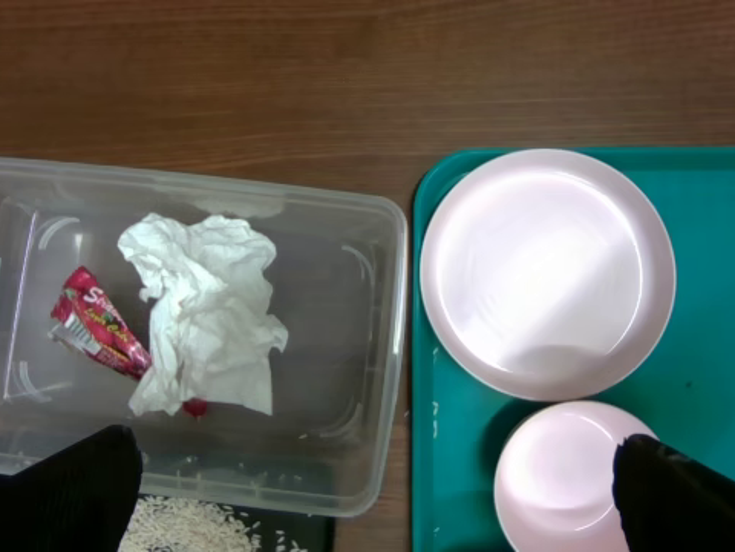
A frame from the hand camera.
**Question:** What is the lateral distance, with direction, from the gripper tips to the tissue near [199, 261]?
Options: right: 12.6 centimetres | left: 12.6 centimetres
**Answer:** left: 12.6 centimetres

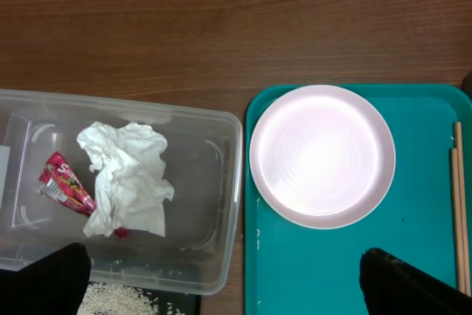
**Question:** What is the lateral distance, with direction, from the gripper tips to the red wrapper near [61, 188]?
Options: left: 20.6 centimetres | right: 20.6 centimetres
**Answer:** left: 20.6 centimetres

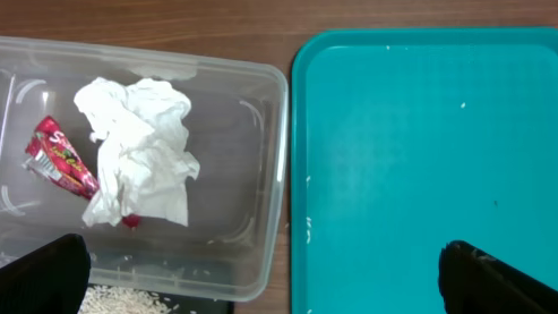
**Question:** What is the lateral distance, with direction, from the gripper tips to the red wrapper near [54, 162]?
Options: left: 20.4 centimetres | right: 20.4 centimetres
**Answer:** left: 20.4 centimetres

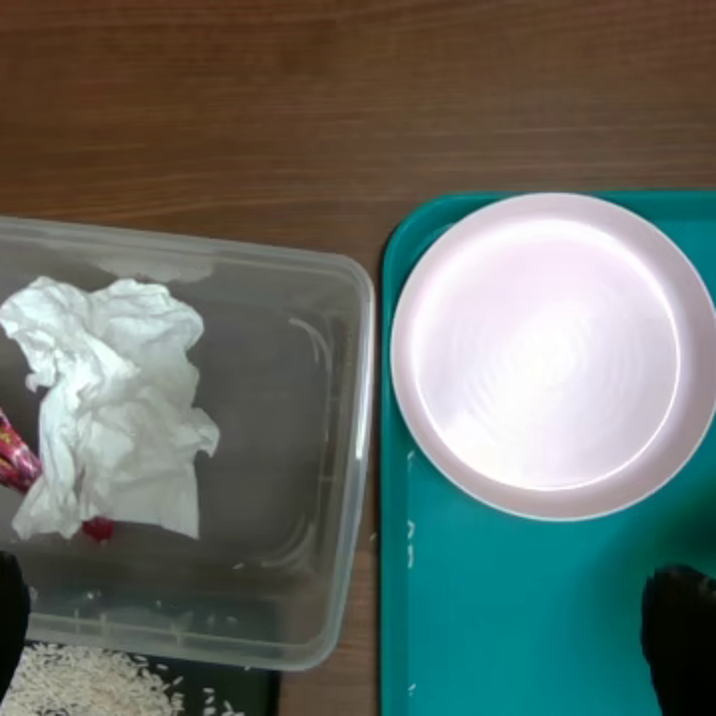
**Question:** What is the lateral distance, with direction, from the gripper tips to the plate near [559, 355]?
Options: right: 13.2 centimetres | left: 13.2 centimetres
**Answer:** right: 13.2 centimetres

